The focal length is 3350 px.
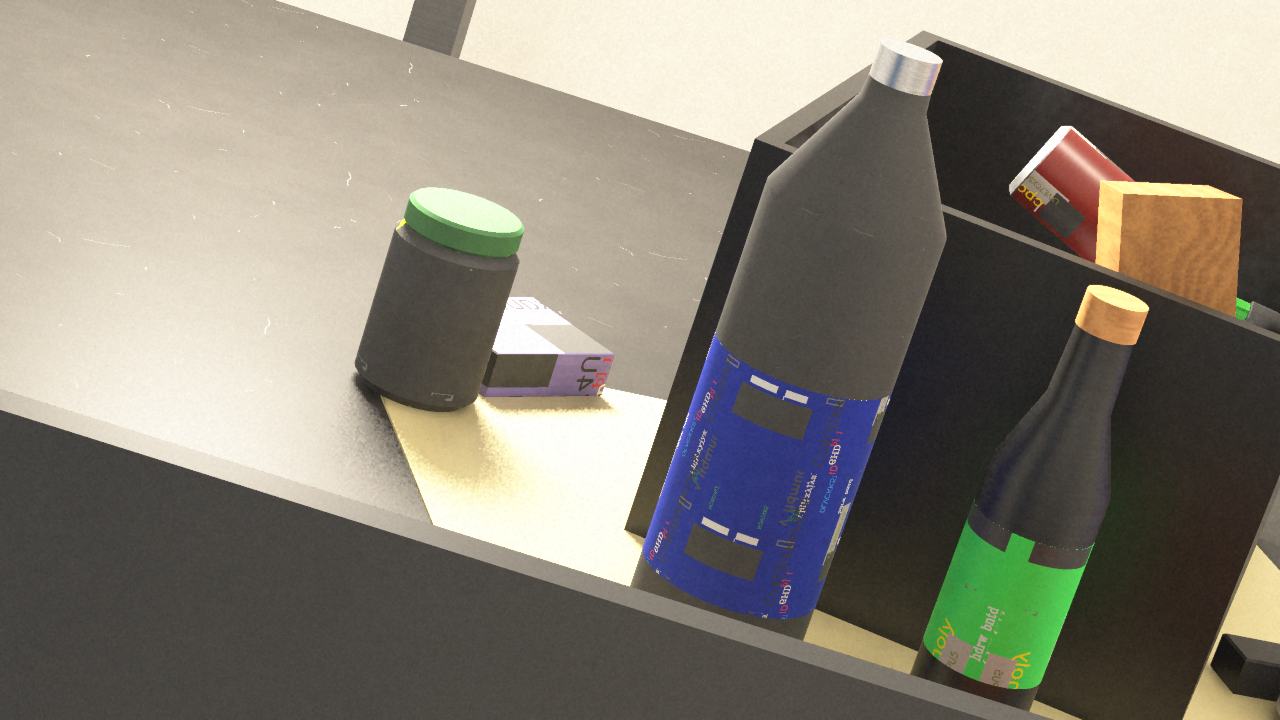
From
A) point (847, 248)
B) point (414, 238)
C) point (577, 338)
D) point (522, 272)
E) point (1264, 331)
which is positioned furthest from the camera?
point (522, 272)

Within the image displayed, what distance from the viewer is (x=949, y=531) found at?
168.7cm

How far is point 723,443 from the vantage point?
1557mm

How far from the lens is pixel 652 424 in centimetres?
190.2

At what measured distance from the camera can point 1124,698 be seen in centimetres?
168.0

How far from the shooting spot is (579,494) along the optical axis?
1.765 meters

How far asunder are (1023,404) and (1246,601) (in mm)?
336

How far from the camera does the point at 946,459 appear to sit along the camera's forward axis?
1679 millimetres

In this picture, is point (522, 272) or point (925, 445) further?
point (522, 272)

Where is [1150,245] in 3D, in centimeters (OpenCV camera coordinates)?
(25.3, -5.7, 166.2)

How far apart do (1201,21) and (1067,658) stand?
3.457m

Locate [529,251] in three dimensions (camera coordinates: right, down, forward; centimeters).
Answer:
(-7.1, -6.9, 213.8)

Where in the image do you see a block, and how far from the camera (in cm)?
(1173, 238), 166.1 cm

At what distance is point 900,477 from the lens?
1688 mm

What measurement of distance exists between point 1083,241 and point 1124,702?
33.5cm

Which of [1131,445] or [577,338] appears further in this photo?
[577,338]

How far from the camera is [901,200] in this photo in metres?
1.520

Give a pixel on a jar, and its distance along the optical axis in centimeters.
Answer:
[440, 300], 178.3 centimeters

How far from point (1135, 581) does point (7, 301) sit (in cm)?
60.8
